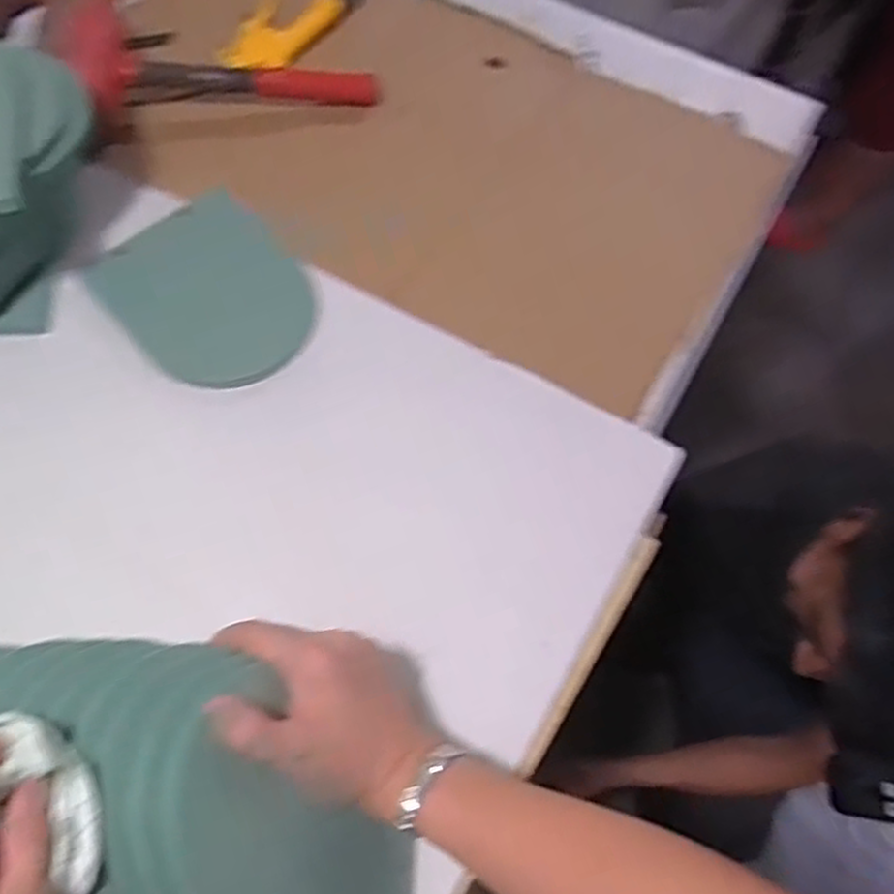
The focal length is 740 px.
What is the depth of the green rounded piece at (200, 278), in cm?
60.8
